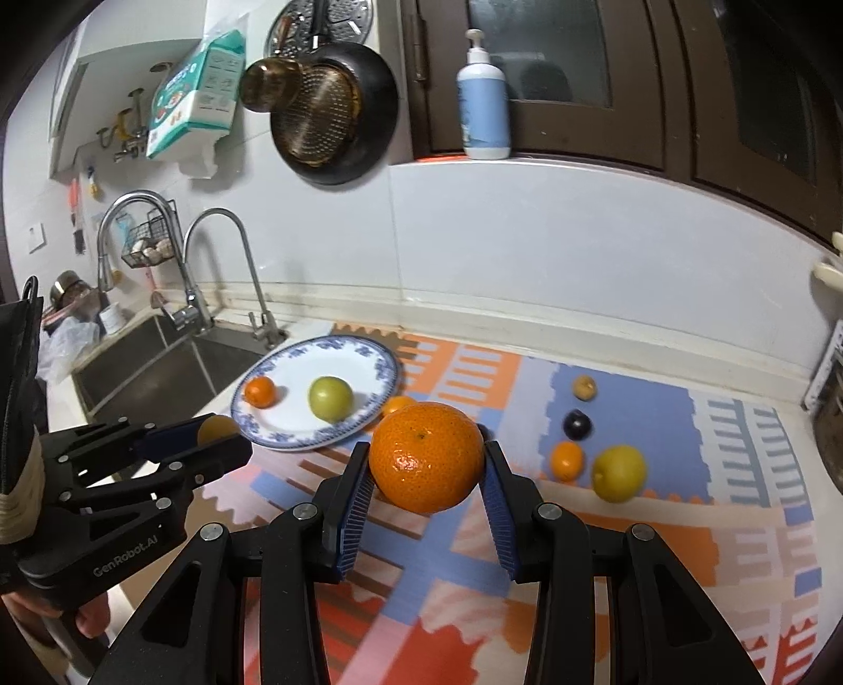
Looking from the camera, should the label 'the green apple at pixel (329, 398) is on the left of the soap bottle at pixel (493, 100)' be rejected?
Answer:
No
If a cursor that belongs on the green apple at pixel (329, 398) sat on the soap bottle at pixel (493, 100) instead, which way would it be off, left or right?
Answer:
Right
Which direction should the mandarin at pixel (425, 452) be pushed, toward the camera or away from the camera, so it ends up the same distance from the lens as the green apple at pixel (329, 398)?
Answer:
Away from the camera
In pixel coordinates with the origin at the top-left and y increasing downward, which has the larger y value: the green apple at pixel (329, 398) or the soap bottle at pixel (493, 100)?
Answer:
The green apple
